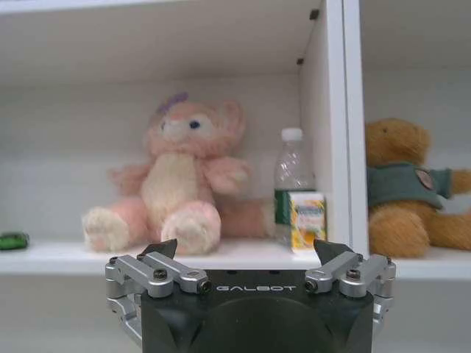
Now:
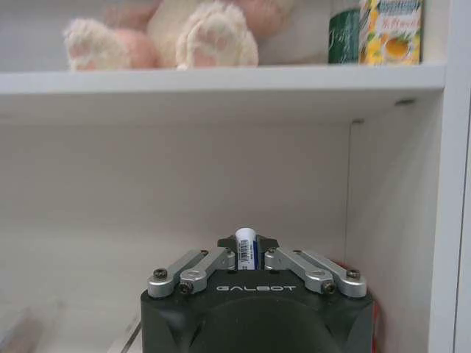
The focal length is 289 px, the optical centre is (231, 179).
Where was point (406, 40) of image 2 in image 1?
[315, 232]
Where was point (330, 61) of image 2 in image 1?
[275, 219]
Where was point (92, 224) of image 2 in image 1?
[92, 326]
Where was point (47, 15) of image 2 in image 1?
[62, 154]
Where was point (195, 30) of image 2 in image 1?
[174, 228]
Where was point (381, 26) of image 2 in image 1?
[299, 222]
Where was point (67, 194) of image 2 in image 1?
[71, 300]
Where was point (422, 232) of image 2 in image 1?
out of view
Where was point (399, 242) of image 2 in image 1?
out of view
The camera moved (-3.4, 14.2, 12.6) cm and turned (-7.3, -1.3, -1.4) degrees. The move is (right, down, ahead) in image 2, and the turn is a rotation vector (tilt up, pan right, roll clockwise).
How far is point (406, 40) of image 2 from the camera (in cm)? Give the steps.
In image 1: (315, 232)
Lens distortion: small
Without the rotation = (315, 232) rotated by (7.3, 1.3, 1.4) degrees = (320, 197)
Shift in y = 197 - 40 = 157 px
Pixels from centre = 197 - 179 = 18 px
Depth = (focal length * move down - pixels from centre * move ahead) / shift = (289 * 14.2 - 18 * 12.6) / 157 = (4103.8 - 226.8) / 157 = 3877 / 157 = 24.7 cm
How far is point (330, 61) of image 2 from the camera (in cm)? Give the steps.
In image 1: (275, 219)
Lens distortion: small
Without the rotation = (275, 219) rotated by (7.3, 1.3, 1.4) degrees = (281, 183)
Shift in y = 183 - 61 = 122 px
Pixels from centre = 183 - 179 = 4 px
Depth = (focal length * move down - pixels from centre * move ahead) / shift = (289 * 14.2 - 4 * 12.6) / 122 = (4103.8 - 50.4) / 122 = 4053.4 / 122 = 33.2 cm
